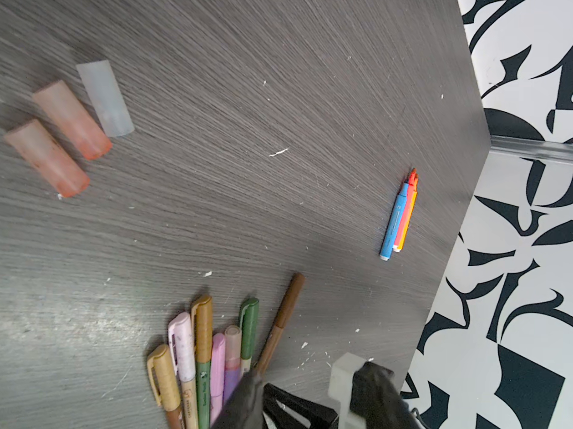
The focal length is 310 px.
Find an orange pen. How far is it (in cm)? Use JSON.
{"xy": [414, 176], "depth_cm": 49.2}
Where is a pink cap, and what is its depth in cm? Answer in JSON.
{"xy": [35, 144], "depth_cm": 14.7}
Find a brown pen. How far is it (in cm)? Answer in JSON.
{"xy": [159, 363], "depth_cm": 23.3}
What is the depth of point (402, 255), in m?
0.560
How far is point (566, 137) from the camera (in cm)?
72.6
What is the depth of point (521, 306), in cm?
74.1
